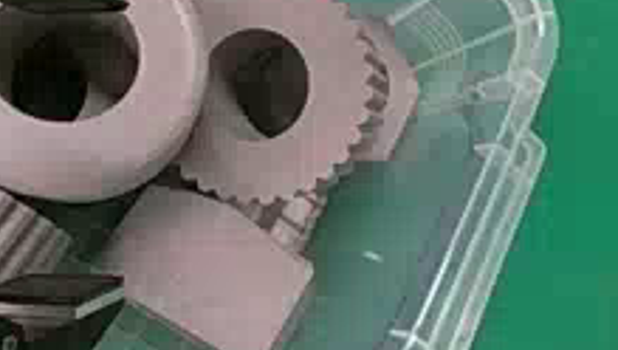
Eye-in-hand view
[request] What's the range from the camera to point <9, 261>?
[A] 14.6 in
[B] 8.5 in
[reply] [B] 8.5 in
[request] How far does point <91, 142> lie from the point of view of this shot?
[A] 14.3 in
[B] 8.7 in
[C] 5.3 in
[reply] [B] 8.7 in
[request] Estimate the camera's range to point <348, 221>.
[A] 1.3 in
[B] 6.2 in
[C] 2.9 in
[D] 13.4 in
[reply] [D] 13.4 in
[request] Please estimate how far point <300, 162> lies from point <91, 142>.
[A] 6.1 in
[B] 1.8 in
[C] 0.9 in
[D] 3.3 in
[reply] [D] 3.3 in
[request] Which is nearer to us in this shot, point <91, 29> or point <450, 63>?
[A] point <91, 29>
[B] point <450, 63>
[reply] [A] point <91, 29>
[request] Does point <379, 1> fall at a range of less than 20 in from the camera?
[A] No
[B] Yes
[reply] [B] Yes
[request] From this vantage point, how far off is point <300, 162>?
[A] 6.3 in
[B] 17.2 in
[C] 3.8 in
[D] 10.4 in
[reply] [D] 10.4 in
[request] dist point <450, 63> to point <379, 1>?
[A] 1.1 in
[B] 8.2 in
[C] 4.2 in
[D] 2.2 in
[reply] [D] 2.2 in
